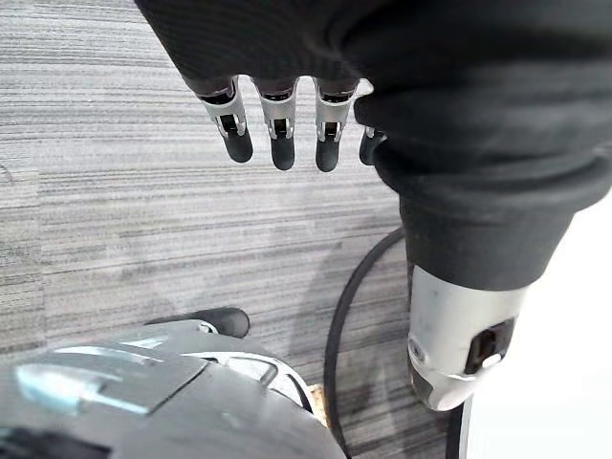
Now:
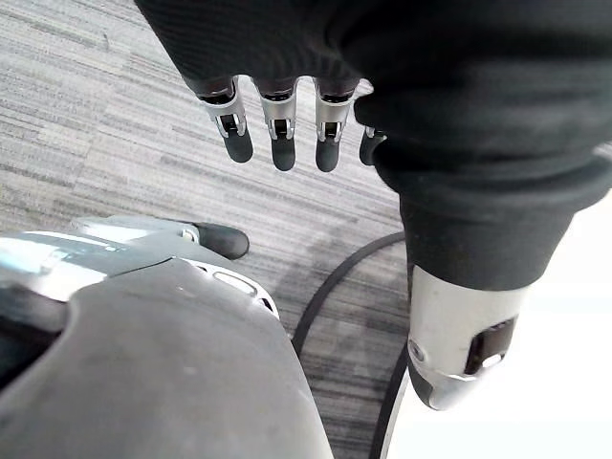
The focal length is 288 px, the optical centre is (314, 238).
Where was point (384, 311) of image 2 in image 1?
[397, 319]
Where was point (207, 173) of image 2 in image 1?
[176, 266]
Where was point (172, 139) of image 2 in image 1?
[124, 248]
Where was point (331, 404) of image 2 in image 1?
[381, 425]
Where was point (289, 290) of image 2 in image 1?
[302, 342]
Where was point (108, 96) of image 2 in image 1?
[36, 232]
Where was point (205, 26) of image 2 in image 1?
on the gripper
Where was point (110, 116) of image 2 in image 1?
[48, 253]
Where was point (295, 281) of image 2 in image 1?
[305, 331]
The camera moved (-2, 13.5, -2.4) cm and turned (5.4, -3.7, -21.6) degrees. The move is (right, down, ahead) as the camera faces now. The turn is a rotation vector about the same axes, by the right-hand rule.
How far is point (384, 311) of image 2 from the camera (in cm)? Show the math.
In image 1: (397, 319)
Lens distortion: small
Corrected for the turn = (397, 319) rotated by (-5.4, 3.7, 21.6) degrees = (377, 381)
Disparity in y = 381 - 311 = 70 px
Pixels from centre = 381 - 238 = 143 px
Depth = (focal length * move down - pixels from centre * move ahead) / disparity = (288 * 13.5 - 143 * (-2.4)) / 70 = (3888 - (-343.2)) / 70 = 4231.2 / 70 = 60.4 cm
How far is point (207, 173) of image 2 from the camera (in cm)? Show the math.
In image 1: (176, 266)
Lens distortion: small
Corrected for the turn = (176, 266) rotated by (-5.4, 3.7, 21.6) degrees = (192, 243)
Disparity in y = 243 - 173 = 70 px
Pixels from centre = 243 - 238 = 5 px
Depth = (focal length * move down - pixels from centre * move ahead) / disparity = (288 * 13.5 - 5 * (-2.4)) / 70 = (3888 - (-12)) / 70 = 3900 / 70 = 55.7 cm
